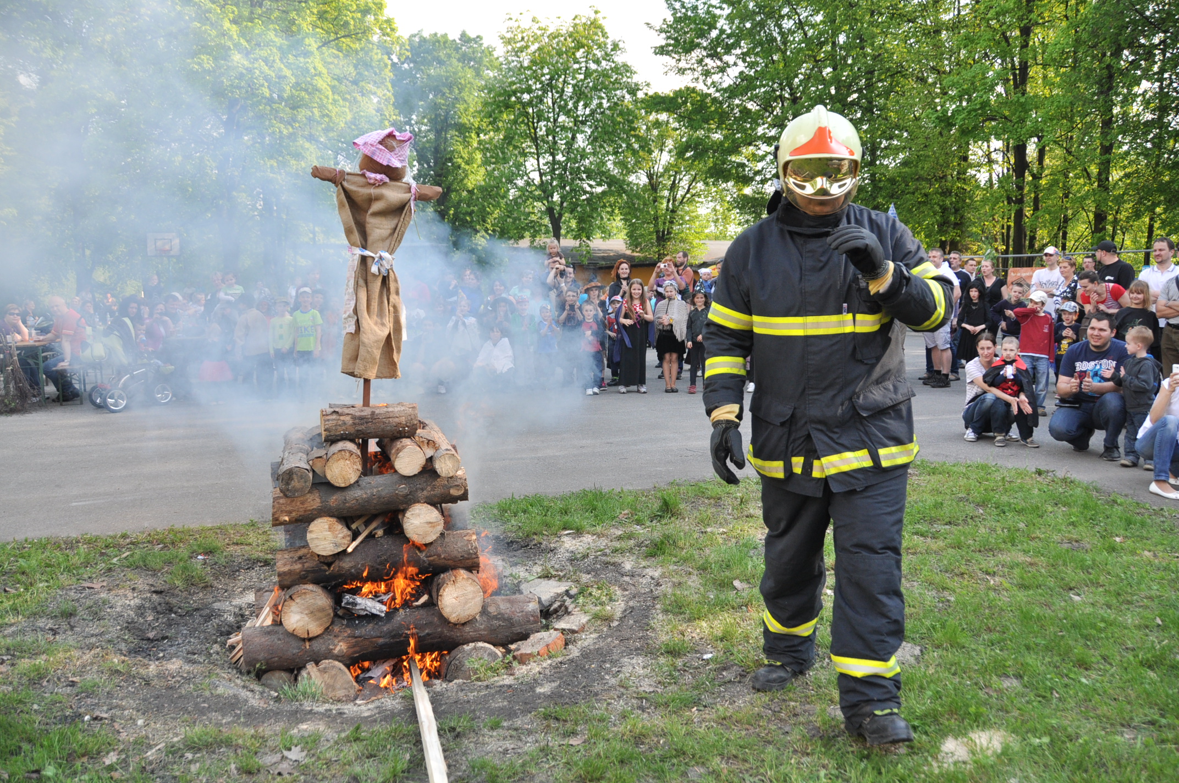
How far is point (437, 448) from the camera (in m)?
4.344
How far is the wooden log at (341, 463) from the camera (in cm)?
414.8
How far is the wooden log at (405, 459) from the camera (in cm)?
425.0
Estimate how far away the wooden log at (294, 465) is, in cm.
406.2
